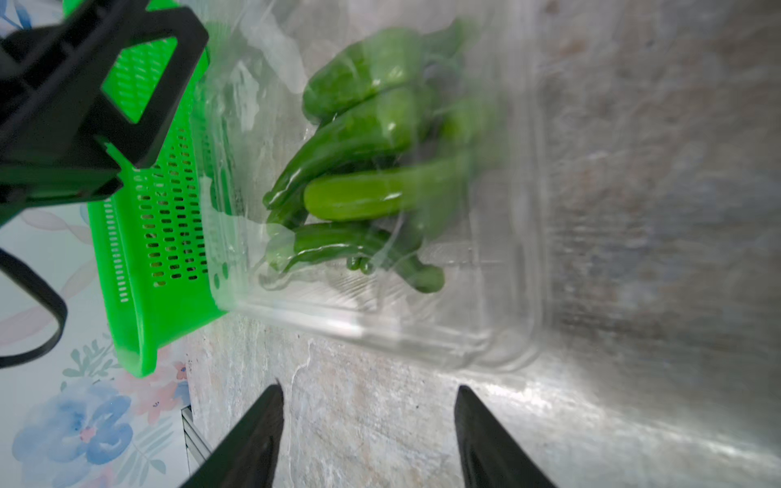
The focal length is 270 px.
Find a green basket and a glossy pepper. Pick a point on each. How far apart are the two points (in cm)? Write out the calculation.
Green basket: at (147, 229), depth ≈ 21.3 cm
Glossy pepper: at (380, 63), depth ≈ 10.7 cm
Gap across the image ≈ 18.7 cm
Depth gap = 21.3 - 10.7 = 10.6 cm
Distance = √(gap across the image² + depth gap²) = √(18.7² + 10.6²) = 21.5 cm
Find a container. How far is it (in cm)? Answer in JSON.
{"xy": [394, 95], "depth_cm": 10.6}
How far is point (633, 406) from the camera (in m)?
0.099
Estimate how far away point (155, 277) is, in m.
0.212
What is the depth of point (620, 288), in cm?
9.8
